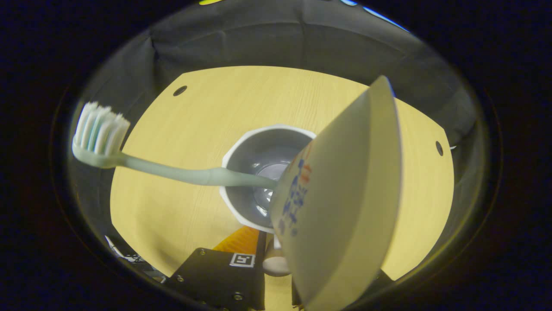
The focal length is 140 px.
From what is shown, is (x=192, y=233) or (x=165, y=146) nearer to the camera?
(x=192, y=233)

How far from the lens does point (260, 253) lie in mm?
75

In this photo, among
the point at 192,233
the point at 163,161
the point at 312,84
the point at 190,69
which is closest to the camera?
the point at 192,233

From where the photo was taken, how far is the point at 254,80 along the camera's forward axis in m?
0.292

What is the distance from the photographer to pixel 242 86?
0.283 meters

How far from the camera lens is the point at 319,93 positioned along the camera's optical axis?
10.47 inches

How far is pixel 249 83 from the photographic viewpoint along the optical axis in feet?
0.943

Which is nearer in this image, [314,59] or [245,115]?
[245,115]

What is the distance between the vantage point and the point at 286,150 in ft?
0.423

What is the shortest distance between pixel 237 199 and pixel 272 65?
53.4 cm

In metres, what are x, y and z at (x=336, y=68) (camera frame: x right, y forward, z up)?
(0.197, 0.333, 0.342)

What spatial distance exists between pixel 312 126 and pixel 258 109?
109 mm

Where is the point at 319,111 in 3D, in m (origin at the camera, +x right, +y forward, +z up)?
(0.082, 0.245, 0.106)

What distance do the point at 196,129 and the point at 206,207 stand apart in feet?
0.561

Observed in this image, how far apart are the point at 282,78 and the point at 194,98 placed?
23.3 centimetres

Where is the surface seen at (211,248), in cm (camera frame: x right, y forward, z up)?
(-10.2, 15.7, -15.8)

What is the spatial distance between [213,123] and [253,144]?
0.603 ft

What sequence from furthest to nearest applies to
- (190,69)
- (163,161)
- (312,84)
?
(190,69) > (312,84) > (163,161)

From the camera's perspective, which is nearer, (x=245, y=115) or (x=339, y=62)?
(x=245, y=115)

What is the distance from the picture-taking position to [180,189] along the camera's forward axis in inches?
7.64

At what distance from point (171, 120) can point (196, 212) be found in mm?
254

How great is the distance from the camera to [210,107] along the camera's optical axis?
25.9 cm

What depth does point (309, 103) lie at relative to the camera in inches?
9.98
